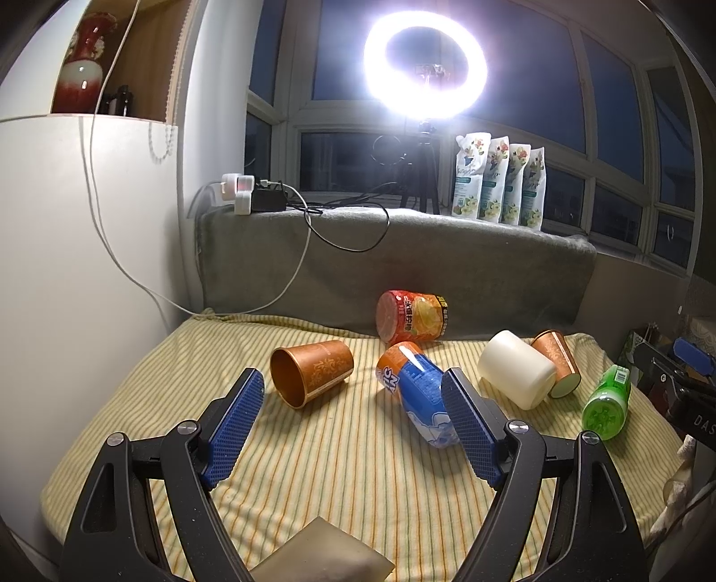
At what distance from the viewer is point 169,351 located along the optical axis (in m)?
0.365

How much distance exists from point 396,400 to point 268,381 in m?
0.165

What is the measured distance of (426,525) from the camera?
16.4 cm

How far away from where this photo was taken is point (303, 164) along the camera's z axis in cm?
114.9

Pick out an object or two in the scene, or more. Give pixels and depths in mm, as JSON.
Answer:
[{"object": "white cup", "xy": [515, 375], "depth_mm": 282}]

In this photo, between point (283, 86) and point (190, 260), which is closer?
point (190, 260)

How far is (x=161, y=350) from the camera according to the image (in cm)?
36.2

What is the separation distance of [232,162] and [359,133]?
672 millimetres

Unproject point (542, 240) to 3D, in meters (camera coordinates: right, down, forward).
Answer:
(0.367, -0.111, 0.434)

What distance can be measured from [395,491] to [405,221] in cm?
39.1

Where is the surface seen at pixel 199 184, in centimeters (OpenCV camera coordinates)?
(-34.1, -25.2, 50.6)

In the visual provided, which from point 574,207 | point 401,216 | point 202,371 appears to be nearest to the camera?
point 202,371

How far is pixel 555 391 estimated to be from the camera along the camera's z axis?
287 millimetres

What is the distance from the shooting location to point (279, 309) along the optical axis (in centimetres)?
50.4

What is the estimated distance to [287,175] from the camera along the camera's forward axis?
3.668ft

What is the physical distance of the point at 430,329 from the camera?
0.419 metres
